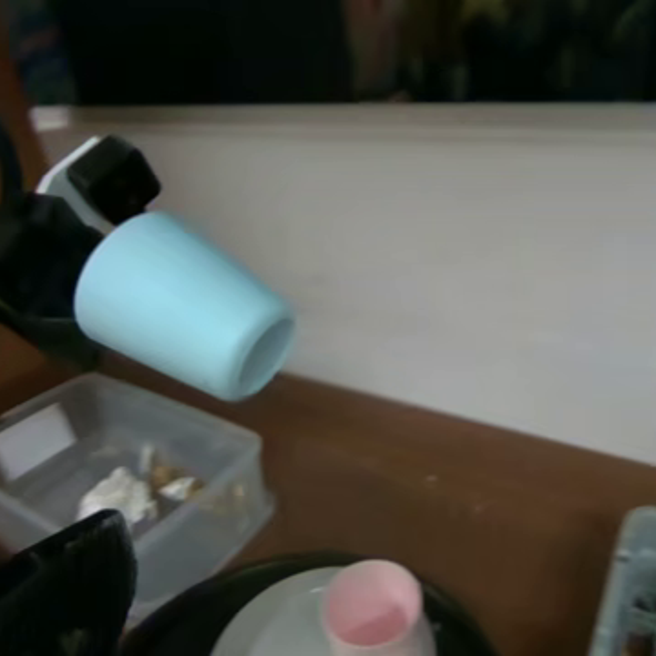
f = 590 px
The off-center distance of the light-blue cup from the gripper centerline is 115mm to the left.
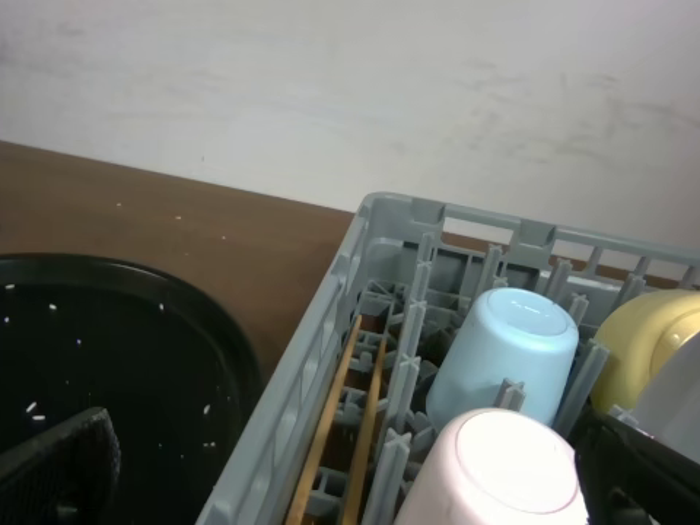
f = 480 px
The off-center distance of the wooden stick at (304, 489) from the gripper centerline is 20mm to the left.
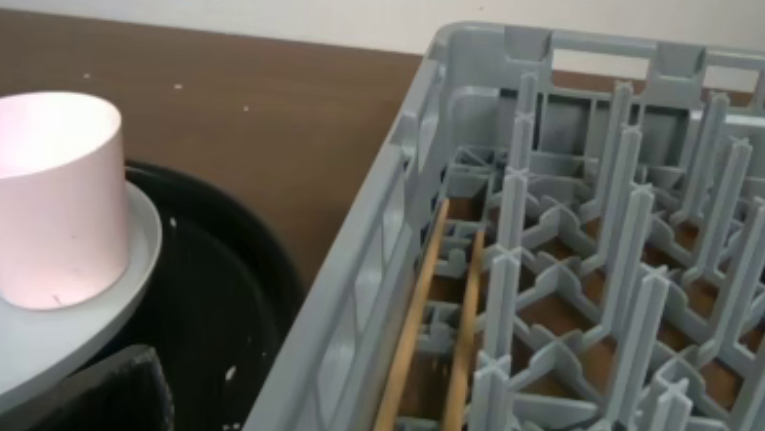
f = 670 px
The off-center distance of the pink cup from the gripper centerline is 225mm to the left.
